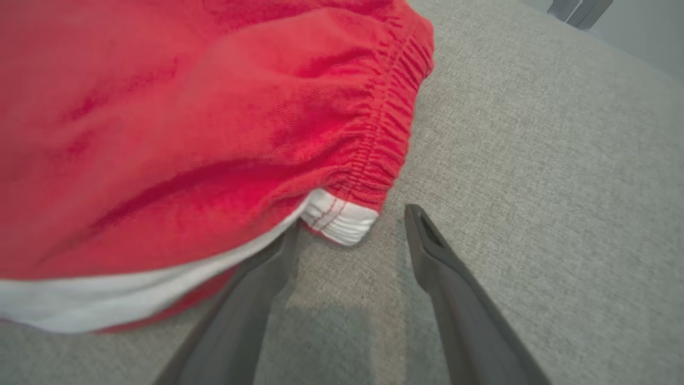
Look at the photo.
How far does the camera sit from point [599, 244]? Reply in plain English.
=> Point [599, 244] lies at roughly 0.116 metres from the camera.
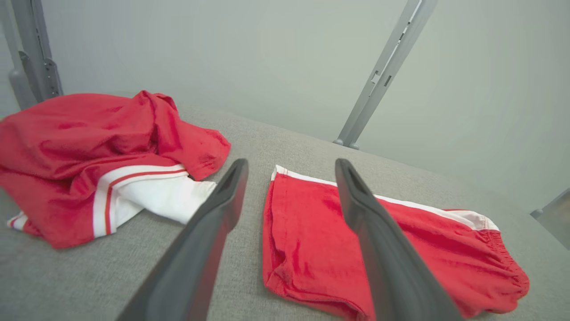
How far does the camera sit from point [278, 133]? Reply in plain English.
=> Point [278, 133] lies at roughly 0.438 metres from the camera.
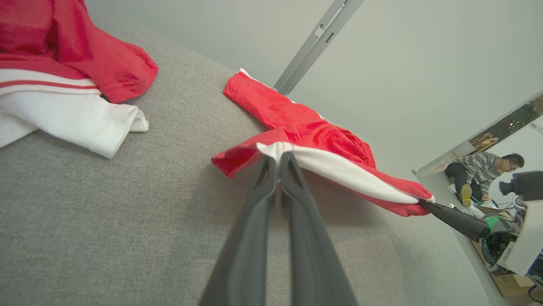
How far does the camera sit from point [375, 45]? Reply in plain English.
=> Point [375, 45] lies at roughly 0.700 metres from the camera.
